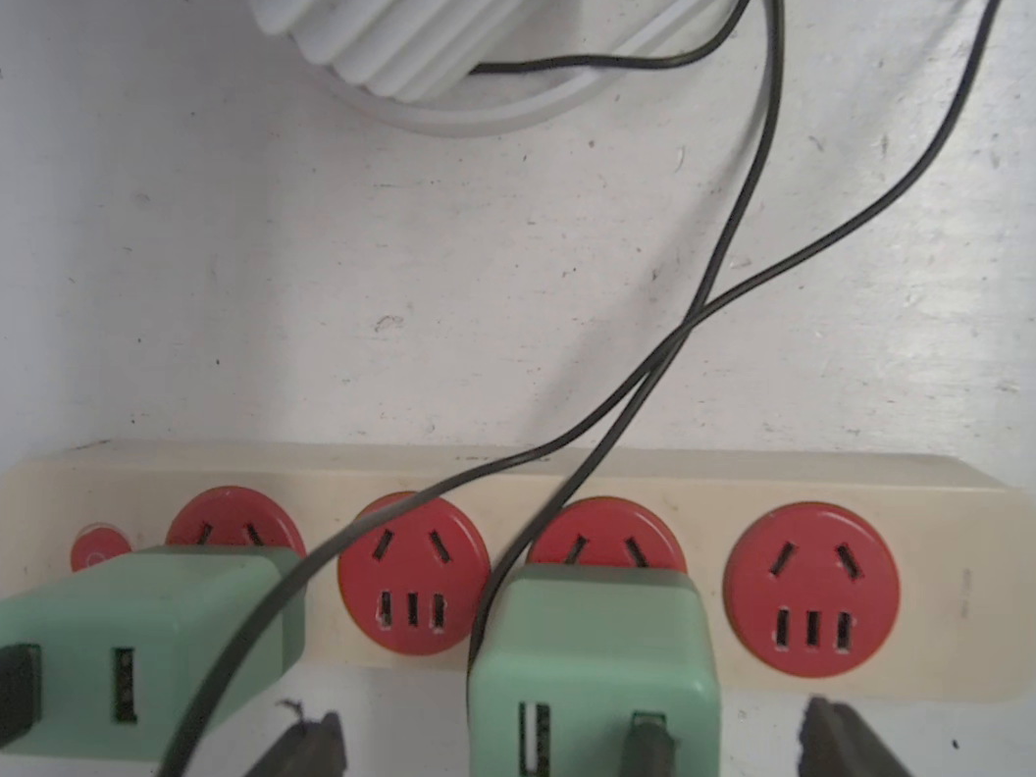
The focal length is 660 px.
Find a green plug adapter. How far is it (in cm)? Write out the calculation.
Position in the image: (595, 652)
Edge pixels: (469, 691), (720, 701)
Size in pixels = sqrt((720 - 469)^2 + (701 - 691)^2) = 251 px
Actual size: about 3.9 cm
Distance = focal length * actual size / size in pixels = 660 * 3.9 / 251 = 10.3 cm
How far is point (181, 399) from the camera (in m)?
0.190
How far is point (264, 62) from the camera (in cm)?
17.8
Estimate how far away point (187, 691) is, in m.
0.120
